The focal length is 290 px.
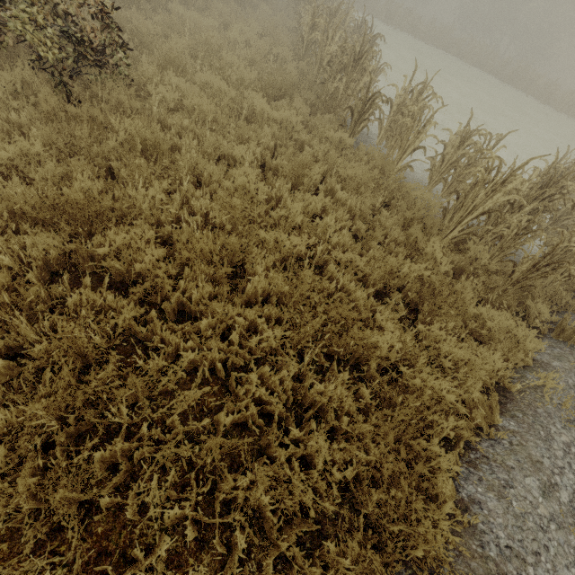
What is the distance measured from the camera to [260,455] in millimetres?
2691

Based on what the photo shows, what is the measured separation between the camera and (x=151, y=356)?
106 inches

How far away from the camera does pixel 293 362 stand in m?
2.92

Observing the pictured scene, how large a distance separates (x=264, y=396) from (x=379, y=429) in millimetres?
1173

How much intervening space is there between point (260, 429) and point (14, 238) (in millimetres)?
3096

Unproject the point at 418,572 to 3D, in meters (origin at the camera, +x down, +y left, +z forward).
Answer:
(2.20, -1.01, 2.22)

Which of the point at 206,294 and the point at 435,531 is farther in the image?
the point at 206,294

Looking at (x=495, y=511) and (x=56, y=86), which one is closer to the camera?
(x=495, y=511)

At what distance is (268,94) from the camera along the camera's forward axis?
7168mm

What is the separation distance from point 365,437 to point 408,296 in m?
2.41

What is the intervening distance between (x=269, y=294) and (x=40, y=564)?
2784 millimetres

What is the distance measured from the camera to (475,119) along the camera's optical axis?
15.4m

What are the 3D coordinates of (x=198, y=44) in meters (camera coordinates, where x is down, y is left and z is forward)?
(-6.32, 2.32, 7.48)

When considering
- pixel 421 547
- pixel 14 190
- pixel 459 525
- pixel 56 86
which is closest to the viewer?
pixel 421 547

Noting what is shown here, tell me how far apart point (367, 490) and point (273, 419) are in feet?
3.40

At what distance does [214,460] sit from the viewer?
101 inches

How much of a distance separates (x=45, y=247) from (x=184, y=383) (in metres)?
2.01

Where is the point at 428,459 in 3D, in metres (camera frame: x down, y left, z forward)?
(1.76, -1.44, 2.94)

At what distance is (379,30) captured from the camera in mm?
26375

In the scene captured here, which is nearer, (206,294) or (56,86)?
(206,294)

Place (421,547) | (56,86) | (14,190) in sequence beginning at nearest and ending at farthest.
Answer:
(421,547) → (14,190) → (56,86)

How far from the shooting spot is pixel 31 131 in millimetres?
3889

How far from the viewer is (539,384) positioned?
3.65 meters
